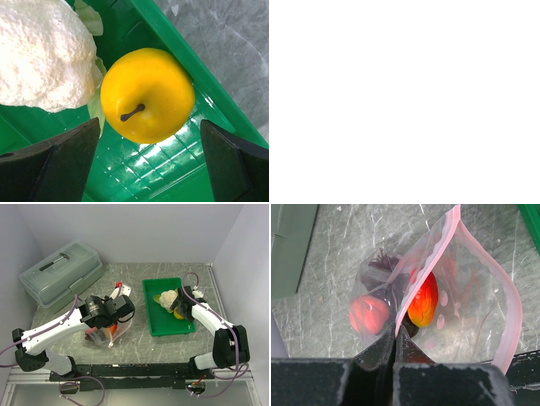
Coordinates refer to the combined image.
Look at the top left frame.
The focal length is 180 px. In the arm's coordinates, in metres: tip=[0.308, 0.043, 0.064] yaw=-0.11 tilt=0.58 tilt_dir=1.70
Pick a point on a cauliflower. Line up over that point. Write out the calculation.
Cauliflower: at (30, 54)
Going straight down, the gripper lands at: (150, 123)
Gap right in the image ≈ -0.072 m
Gap up in the image ≈ 0.055 m
Image right, in the arm's axes = (cos(yaw), sin(yaw)) = (cos(-0.11), sin(-0.11)) = (0.994, -0.110)
Image up, in the arm's axes = (-sin(yaw), cos(yaw)) = (0.110, 0.994)
Move = gap right × image right + gap up × image up = -0.072 × (0.994, -0.110) + 0.055 × (0.110, 0.994) = (-0.066, 0.063) m
New position = tip + move = (0.308, 0.043) + (-0.066, 0.063) = (0.242, 0.106) m
Distance to move = √((-0.066)² + 0.063²) = 0.091 m
Lined up already (within 0.02 m)? 0.091 ≥ 0.02, so no
